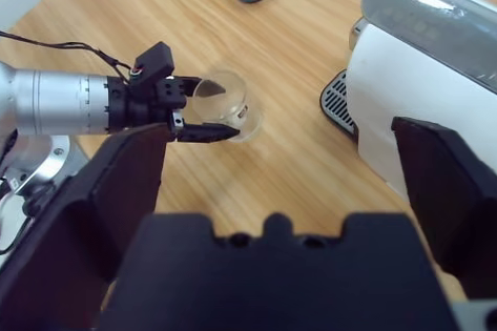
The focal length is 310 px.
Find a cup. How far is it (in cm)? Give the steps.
Pixel: (222, 99)
Endpoints: (202, 79), (255, 133)
Apparent size = sqrt((255 - 202)**2 + (133 - 79)**2) = 76 px
Actual size ~ 10.3 cm
Depth = focal length * actual size / apparent size = 310 * 10.3 / 76 = 42.0 cm
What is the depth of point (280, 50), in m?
0.494
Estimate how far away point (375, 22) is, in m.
0.214
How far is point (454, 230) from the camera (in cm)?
8.6
